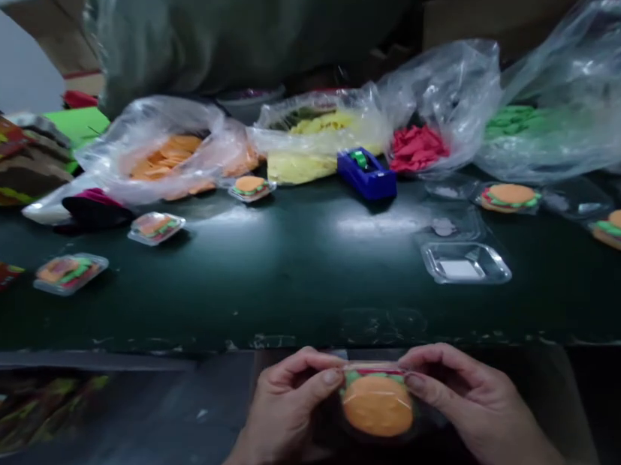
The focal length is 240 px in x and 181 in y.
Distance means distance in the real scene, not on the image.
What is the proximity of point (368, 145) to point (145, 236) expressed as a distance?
21.14 inches

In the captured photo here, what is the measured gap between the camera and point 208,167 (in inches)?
21.65

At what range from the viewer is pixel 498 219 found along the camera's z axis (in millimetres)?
404

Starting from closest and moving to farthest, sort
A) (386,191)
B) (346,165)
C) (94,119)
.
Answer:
1. (386,191)
2. (346,165)
3. (94,119)

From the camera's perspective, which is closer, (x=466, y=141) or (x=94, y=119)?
(x=466, y=141)

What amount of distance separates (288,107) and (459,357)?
0.712 meters

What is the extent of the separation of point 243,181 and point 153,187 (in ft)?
0.655

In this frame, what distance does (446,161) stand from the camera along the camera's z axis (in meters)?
0.467

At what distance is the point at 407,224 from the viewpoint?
1.307 feet

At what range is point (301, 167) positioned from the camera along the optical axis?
1.753 feet

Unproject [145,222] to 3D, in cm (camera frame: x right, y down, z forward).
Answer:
(-29.6, -2.2, 43.1)

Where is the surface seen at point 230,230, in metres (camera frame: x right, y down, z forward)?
(-0.152, -0.005, 0.455)

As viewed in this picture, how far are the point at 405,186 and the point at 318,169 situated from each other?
19.4cm

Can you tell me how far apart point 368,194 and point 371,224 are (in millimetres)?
80

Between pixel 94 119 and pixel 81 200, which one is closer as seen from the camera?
pixel 81 200

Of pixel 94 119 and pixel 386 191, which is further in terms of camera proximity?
pixel 94 119

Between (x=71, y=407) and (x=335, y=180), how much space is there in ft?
4.468

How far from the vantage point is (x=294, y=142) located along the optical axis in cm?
49.2

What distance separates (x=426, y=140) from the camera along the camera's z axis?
0.538 metres

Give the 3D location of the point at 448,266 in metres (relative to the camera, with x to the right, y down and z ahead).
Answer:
(0.190, 0.062, 0.325)

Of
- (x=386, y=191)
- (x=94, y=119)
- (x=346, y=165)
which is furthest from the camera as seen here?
(x=94, y=119)

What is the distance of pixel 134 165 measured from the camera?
2.109 ft

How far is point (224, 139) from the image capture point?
1.939 ft
